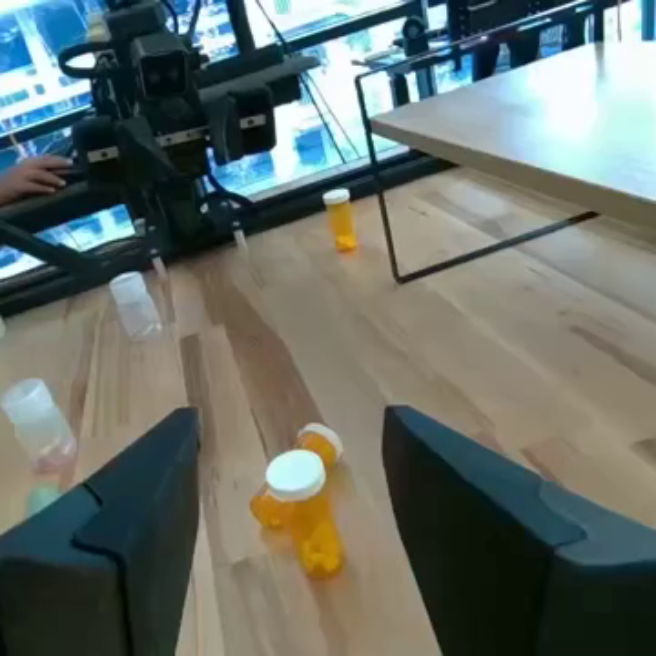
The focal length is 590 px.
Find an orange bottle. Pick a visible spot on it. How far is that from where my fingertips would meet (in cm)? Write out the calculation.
Where the fingertips would meet: at (303, 431), depth ≈ 10.9 cm
Orange bottle: at (296, 474), depth ≈ 26.6 cm
Forward = object depth - fingertip depth = 26.6 - 10.9 = 15.7 cm
Right of the fingertips ≈ 1.2 cm
Down from the fingertips ≈ 4.6 cm
Straight-line distance = √(forward² + right² + down²) = √(15.7² + 1.2² + 4.6²) = 16.4 cm
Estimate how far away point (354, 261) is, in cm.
60.1
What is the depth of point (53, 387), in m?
0.543
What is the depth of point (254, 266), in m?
0.669
